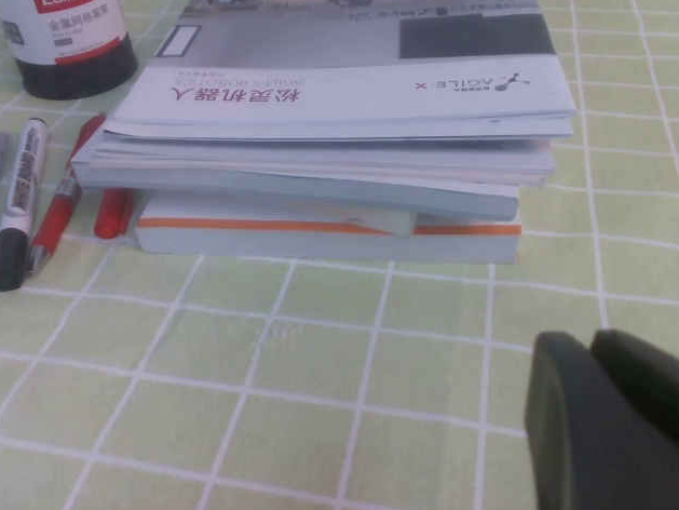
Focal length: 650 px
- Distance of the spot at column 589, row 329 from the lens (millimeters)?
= 280
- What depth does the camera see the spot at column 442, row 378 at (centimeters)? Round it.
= 26
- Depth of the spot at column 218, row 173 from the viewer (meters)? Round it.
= 0.30
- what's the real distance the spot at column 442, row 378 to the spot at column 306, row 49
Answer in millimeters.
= 193
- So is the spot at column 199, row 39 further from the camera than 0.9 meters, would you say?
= no
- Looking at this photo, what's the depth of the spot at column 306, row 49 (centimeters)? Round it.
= 35
